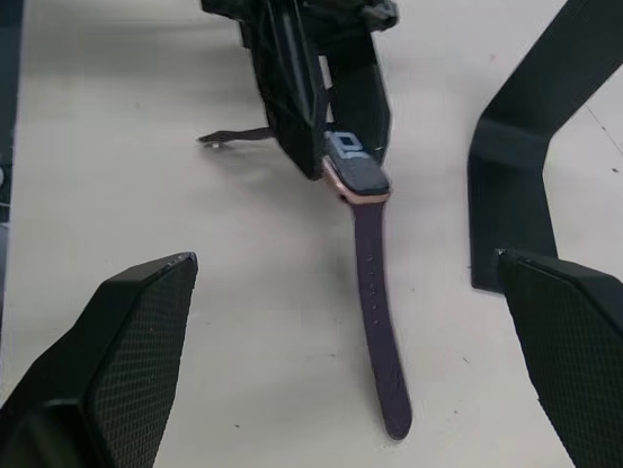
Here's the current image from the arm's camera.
[request] depth of point (125,120) relative to point (149,354), how much more
I need it in cm. Roughly is fine. Don't use digits.
[reply] Eighteen centimetres.
[request] Let me know the depth of point (281,221). I need it in cm. Roughly is fine. Don't use digits.
[reply] Twenty-four centimetres.
[request] how far is point (568,24) from point (526,60) in real life
I need it in cm. Roughly is fine. Don't use digits.
[reply] Three centimetres.
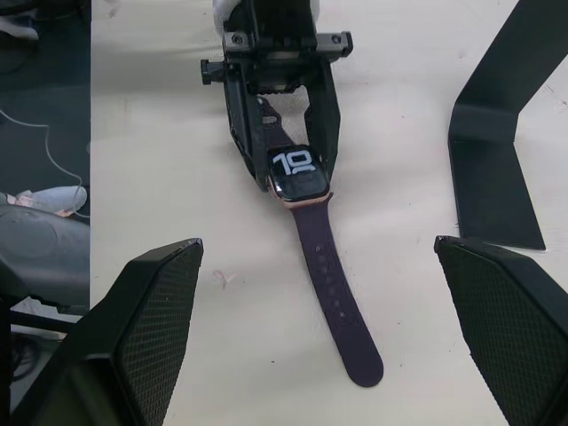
[request] Let me know the depth of point (217,202). I need it in cm. Roughly is fine. Don't use digits.
[reply] Twenty-three centimetres.
[request] how far is point (13,264) from point (217,202) in real life
I need it in cm. Roughly is fine. Don't use digits.
[reply] Twenty-two centimetres.
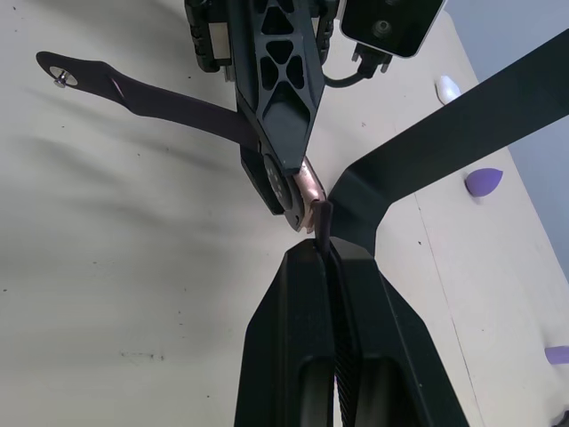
[request] Let me know the depth of point (75,353). I need it in cm. Roughly is fine. Don't use digits.
[reply] Thirteen centimetres.
[request] how far is point (335,175) from point (366,237) in real life
I need it in cm. Roughly is fine. Don't use digits.
[reply] Six centimetres.
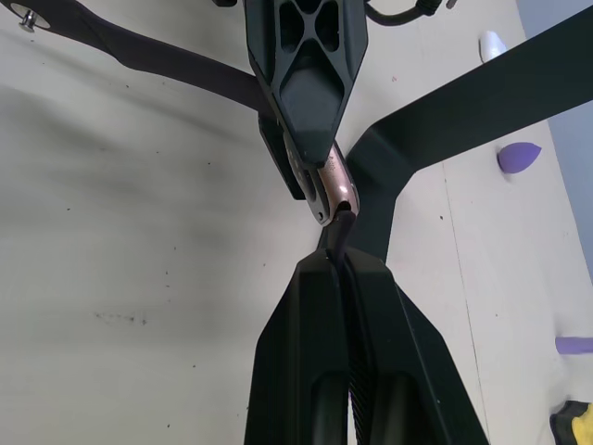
[request] Let me know the depth of point (94,110). I need it in cm. Roughly is fine. Don't use digits.
[reply] Fifteen centimetres.
[request] how far is point (94,110) from point (160,383) in real life
I need it in cm. Roughly is fine. Don't use digits.
[reply] Eleven centimetres.
